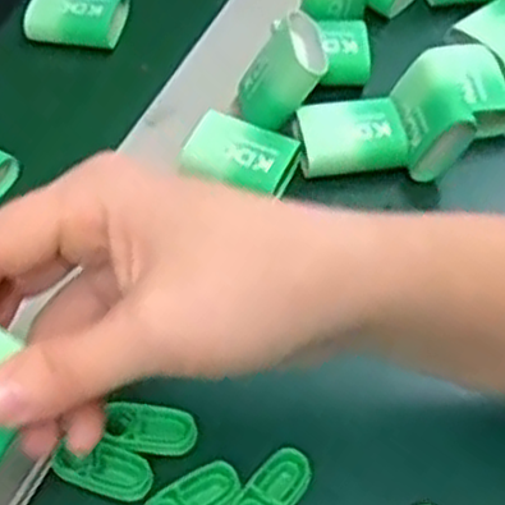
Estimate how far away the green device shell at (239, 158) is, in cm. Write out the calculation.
Opposite edges: (187, 138), (295, 170)
Physical size ≈ 4.5 cm
Size in pixels = sqrt((295 - 187)^2 + (170 - 138)^2) = 113 px
Focal length ≈ 930 px
Distance from the camera = focal length * physical size / size in pixels = 930 * 4.5 / 113 = 37.0 cm
